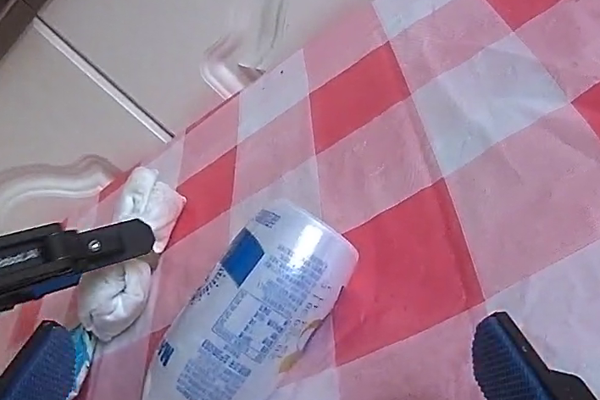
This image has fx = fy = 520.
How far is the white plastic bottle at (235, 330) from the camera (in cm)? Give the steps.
Real size ~ 3.9 cm
Opposite edges: (192, 299), (288, 369)
Size in pixels = sqrt((288 - 192)**2 + (369 - 299)**2) = 119 px
Distance = focal length * real size / size in pixels = 520 * 3.9 / 119 = 17.0 cm
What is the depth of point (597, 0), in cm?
17.5
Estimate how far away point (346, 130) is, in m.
0.246
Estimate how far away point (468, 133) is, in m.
0.187
